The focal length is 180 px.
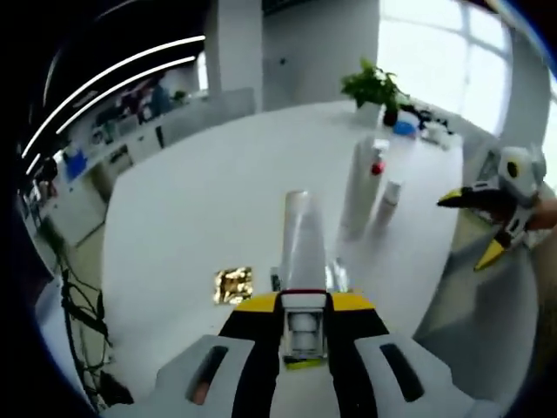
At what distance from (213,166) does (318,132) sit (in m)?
0.458

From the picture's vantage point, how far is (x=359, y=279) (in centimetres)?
26.8

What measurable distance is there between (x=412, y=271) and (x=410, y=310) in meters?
0.075

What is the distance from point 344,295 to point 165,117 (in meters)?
1.271

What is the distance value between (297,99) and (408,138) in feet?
7.968

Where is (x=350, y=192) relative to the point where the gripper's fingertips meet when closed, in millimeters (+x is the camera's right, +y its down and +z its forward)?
(81, -82, 131)

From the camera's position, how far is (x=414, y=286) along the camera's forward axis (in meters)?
0.246

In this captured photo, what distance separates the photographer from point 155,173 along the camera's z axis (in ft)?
1.818

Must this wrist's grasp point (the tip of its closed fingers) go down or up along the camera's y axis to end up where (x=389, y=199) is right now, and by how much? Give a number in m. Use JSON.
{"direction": "up", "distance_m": 0.073}

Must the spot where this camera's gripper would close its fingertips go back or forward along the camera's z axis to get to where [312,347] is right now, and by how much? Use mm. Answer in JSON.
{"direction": "back", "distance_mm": 41}

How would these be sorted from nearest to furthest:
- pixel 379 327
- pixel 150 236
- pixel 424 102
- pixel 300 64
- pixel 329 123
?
pixel 379 327
pixel 150 236
pixel 329 123
pixel 424 102
pixel 300 64

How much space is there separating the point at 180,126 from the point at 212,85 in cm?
177.5

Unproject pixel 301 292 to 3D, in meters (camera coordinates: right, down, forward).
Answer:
(0.004, 0.046, 0.103)

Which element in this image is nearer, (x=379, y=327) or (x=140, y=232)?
(x=379, y=327)

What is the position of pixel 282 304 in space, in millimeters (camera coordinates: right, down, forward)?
(-8, 53, 100)

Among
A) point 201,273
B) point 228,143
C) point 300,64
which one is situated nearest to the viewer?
point 201,273

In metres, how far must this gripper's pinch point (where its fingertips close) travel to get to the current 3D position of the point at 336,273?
0.174

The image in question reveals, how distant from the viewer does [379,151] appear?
0.256 metres

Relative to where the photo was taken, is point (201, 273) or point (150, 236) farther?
point (150, 236)

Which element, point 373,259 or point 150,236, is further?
point 150,236

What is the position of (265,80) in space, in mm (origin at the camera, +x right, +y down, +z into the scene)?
(-554, -2417, 2675)

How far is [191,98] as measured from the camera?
3.310 m

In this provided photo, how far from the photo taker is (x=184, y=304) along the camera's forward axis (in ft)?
0.764

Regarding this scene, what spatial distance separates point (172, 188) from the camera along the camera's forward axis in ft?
1.538

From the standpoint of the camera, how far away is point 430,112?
1037mm

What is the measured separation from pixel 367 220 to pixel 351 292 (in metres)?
0.140

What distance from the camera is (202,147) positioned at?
2.249 feet
